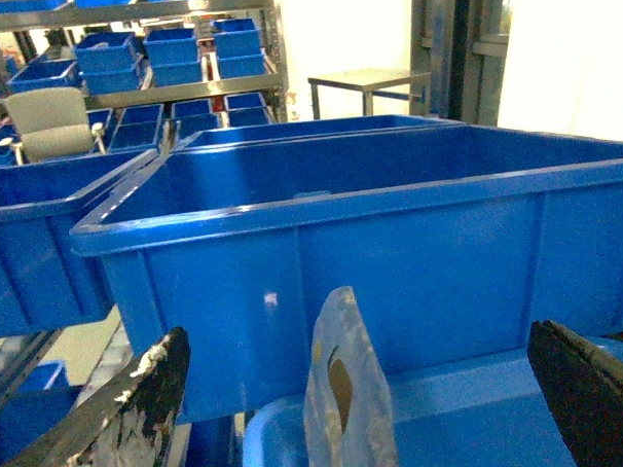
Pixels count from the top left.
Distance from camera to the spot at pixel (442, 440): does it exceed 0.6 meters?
Nope

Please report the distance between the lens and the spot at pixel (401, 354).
0.339 meters

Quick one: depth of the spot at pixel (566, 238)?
0.326 meters

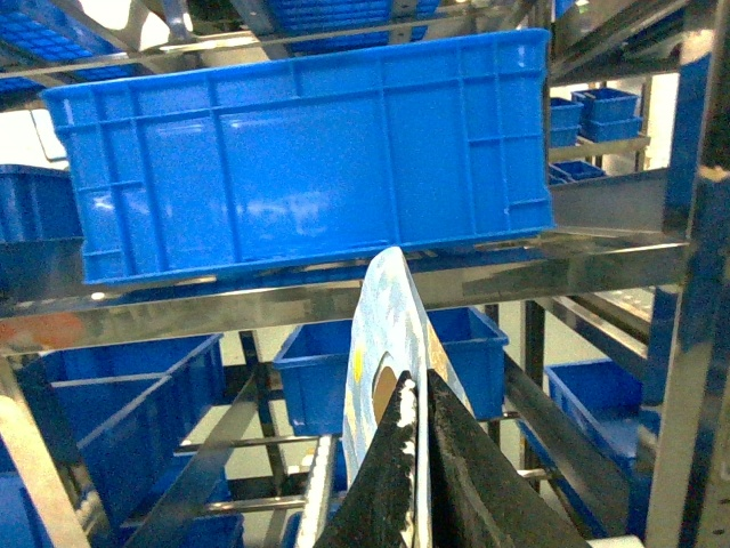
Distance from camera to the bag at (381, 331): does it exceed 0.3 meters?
Nope

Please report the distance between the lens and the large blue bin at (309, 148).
0.369 meters

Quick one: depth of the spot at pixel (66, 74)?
0.872 meters

